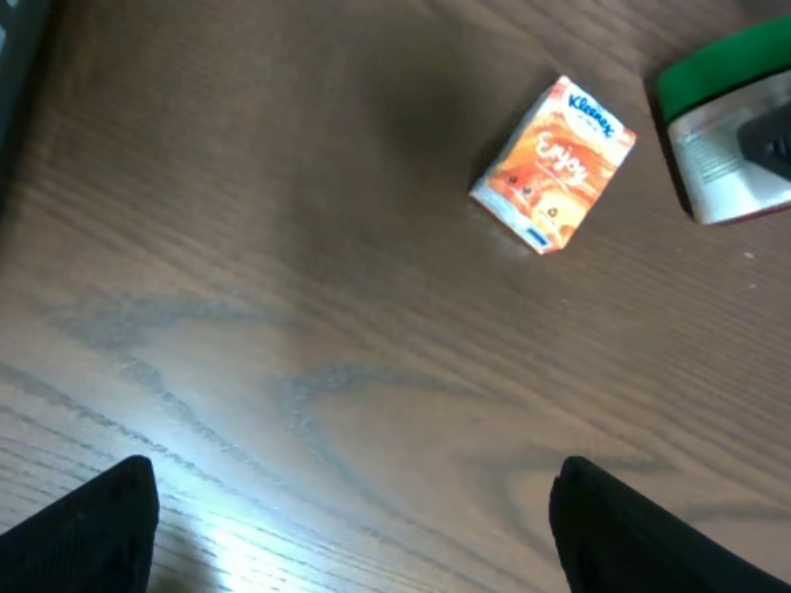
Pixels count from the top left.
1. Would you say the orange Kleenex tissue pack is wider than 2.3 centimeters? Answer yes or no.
Yes
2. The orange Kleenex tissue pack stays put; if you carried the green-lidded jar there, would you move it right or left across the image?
Left
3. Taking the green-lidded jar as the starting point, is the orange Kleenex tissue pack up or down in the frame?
Down
